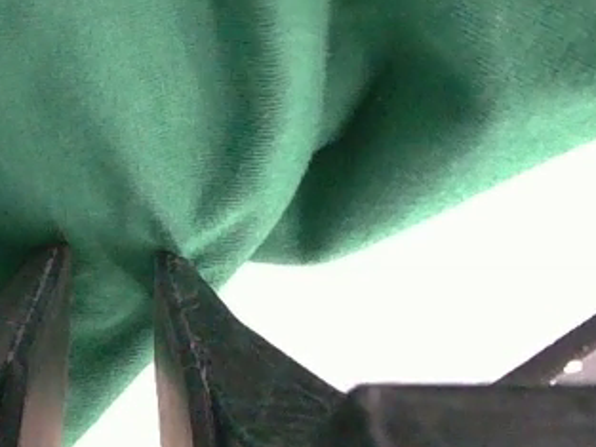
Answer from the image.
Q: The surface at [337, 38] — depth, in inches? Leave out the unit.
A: 5.6
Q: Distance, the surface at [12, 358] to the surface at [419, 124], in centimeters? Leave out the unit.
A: 8.6
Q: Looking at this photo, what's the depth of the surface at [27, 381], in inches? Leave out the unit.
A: 3.4
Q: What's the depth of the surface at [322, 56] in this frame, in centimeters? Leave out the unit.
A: 14.1
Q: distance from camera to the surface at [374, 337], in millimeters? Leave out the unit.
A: 201
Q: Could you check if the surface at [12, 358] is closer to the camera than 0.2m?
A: Yes
